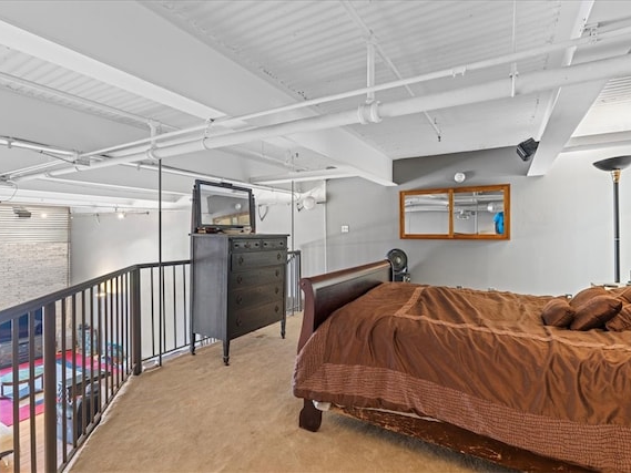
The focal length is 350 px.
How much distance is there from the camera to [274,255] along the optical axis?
3.76 m

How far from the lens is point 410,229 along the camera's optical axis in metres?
5.35

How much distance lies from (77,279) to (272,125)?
31.2ft

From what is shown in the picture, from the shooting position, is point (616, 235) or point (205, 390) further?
point (616, 235)

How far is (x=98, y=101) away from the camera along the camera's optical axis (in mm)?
3087

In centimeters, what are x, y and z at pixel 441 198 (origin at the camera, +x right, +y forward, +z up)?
(187, 511, 56)

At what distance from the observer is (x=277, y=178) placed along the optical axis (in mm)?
5276

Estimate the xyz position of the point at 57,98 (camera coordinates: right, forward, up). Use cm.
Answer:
(-228, 312, 123)

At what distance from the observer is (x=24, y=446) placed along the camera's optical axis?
3.95 m

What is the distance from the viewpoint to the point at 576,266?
4.35 metres

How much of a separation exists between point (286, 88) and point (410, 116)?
1384 millimetres

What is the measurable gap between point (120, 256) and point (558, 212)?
9185 millimetres

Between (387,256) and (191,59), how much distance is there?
4.07 meters

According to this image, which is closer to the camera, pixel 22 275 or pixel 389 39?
pixel 389 39

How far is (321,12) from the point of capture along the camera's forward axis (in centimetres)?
181

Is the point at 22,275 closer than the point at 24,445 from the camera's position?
No

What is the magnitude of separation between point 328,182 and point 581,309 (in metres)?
4.45

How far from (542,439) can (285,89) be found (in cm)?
265

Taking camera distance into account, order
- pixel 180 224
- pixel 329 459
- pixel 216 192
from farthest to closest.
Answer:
pixel 180 224 → pixel 216 192 → pixel 329 459

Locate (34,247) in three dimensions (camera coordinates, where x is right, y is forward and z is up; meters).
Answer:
(-6.91, 8.70, -0.27)

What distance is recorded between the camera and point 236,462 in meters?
1.88

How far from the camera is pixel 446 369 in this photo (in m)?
1.73

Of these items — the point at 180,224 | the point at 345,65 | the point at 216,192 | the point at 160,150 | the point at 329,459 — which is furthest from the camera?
the point at 180,224
